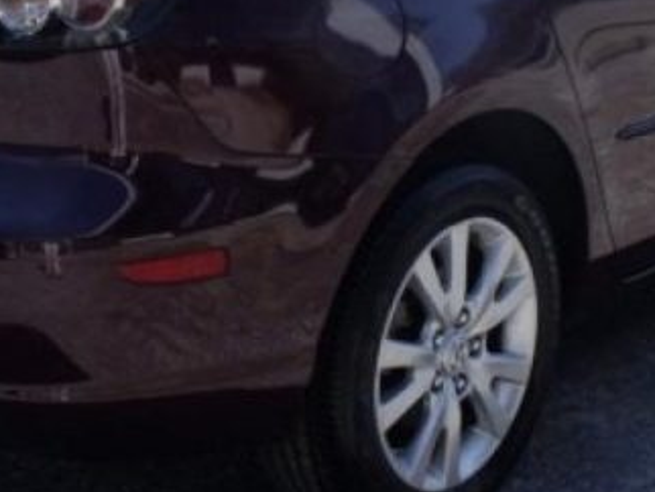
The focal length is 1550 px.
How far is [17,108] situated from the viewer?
2.29 m

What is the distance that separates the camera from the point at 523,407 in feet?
10.2

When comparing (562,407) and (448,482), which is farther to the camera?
(562,407)

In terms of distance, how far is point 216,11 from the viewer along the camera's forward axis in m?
2.34

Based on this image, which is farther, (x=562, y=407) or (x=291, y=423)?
(x=562, y=407)

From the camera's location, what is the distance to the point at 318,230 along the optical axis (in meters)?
2.50

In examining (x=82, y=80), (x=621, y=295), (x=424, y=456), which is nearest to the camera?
(x=82, y=80)

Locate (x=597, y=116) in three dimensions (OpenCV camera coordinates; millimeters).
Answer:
(540, -260, 3130)

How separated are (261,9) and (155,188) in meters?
0.33

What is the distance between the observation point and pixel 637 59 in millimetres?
3213

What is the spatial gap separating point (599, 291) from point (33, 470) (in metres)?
1.25

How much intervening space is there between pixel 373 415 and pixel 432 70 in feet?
2.00

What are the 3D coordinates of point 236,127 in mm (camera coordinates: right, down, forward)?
(-140, -183, 2376)

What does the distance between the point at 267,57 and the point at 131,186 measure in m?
0.30

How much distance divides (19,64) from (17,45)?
0.09 ft

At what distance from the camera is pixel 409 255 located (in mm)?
2702

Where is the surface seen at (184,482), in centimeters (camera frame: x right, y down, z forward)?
(-29, 48, 318)

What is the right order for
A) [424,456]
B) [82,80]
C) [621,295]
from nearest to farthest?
1. [82,80]
2. [424,456]
3. [621,295]

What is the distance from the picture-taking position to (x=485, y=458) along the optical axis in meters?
3.03

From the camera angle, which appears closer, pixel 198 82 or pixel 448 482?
pixel 198 82

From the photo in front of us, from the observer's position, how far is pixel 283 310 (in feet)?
8.21

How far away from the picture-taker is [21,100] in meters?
2.29

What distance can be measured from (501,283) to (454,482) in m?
0.39
